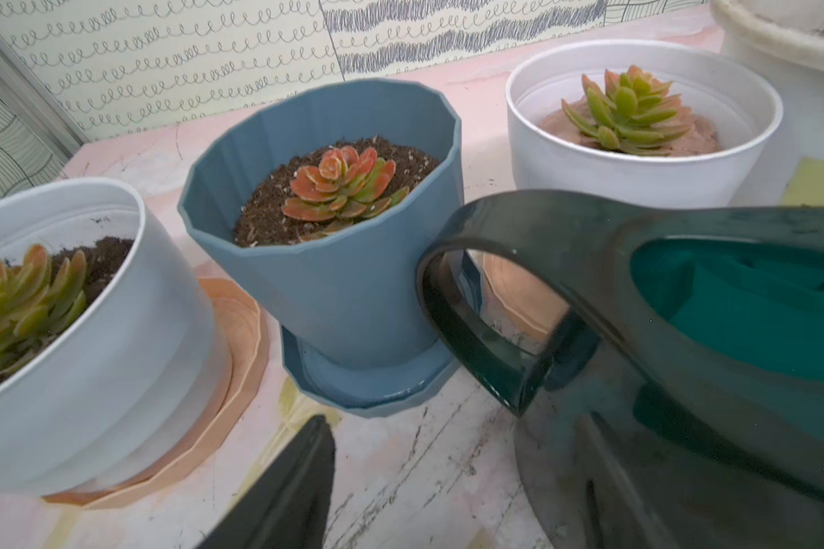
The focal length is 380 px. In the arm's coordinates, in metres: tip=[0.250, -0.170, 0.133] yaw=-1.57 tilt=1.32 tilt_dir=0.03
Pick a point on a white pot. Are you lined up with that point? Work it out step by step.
White pot: pixel (83, 419)
Going straight down, the gripper lands at: (486, 546)
Error right in the image ~ -0.154 m
Error up in the image ~ 0.027 m
Image right, in the arm's axes = (cos(yaw), sin(yaw)) = (cos(-1.57), sin(-1.57)) = (0.001, -1.000)
Image up, in the arm's axes = (-sin(yaw), cos(yaw)) = (1.000, 0.001)
Move = error right * image right + error up * image up = -0.154 * (0.001, -1.000) + 0.027 * (1.000, 0.001) = (0.027, 0.154) m
Target = tip + move = (0.250, -0.170) + (0.027, 0.154) = (0.277, -0.016) m
Length of the move = sqrt(0.027**2 + 0.154**2) = 0.156 m
Lined up (within 0.02 m)? 0.156 >= 0.02, so no
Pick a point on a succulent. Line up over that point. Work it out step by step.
Succulent: pixel (4, 309)
Going straight down, the gripper lands at: (486, 546)
Error right in the image ~ -0.192 m
Error up in the image ~ 0.059 m
Image right, in the arm's axes = (cos(yaw), sin(yaw)) = (cos(-1.57), sin(-1.57)) = (0.001, -1.000)
Image up, in the arm's axes = (-sin(yaw), cos(yaw)) = (1.000, 0.001)
Move = error right * image right + error up * image up = -0.192 * (0.001, -1.000) + 0.059 * (1.000, 0.001) = (0.059, 0.192) m
Target = tip + move = (0.250, -0.170) + (0.059, 0.192) = (0.309, 0.022) m
Length of the move = sqrt(0.059**2 + 0.192**2) = 0.201 m
Lined up already (within 0.02 m)? 0.201 >= 0.02, so no
